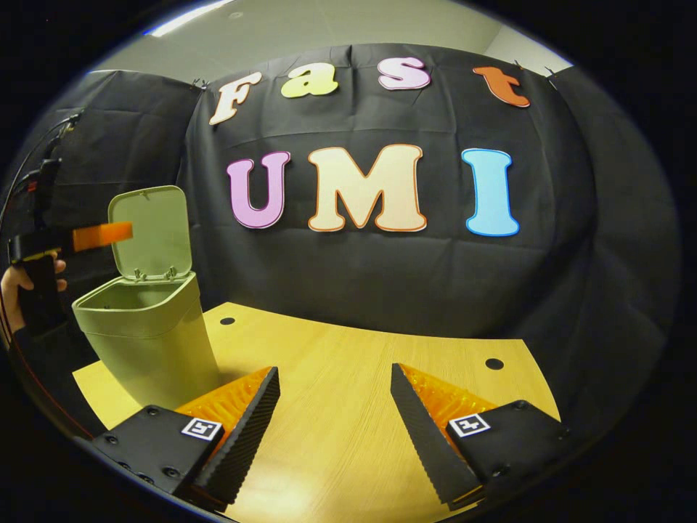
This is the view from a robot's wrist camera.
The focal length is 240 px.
Prompt: The spot at 290,420 or the spot at 316,248: which one is farther away from the camera? Answer in a sentence.
Response: Between the spot at 290,420 and the spot at 316,248, the object deeper in the scene is the spot at 316,248.

Prompt: Say the depth of the spot at 526,338. Give it in inches. Answer in a sentence.
Response: The spot at 526,338 lies at roughly 24.2 in from the camera.

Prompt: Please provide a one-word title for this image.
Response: Workspace

Prompt: How far is the spot at 287,107 to the spot at 363,172, in inches? Answer in a sentence.
Response: Going straight from the spot at 287,107 to the spot at 363,172 covers 17.3 in.

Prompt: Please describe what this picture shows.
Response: A fisheye view shows a two-fingered gripper over a yellowish wooden table with an open green bin on the left, a hand holding another device beside it, and colourful letters reading "Fast UMI" on a black curtain.

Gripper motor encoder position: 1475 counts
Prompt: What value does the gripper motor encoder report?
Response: 1475 counts

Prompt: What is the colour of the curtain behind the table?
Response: Black

Prompt: Give the depth of the point at 343,392 relative to the camera. Give it in inches. Tell me briefly.
Response: The point at 343,392 sits 17.4 in from the camera.

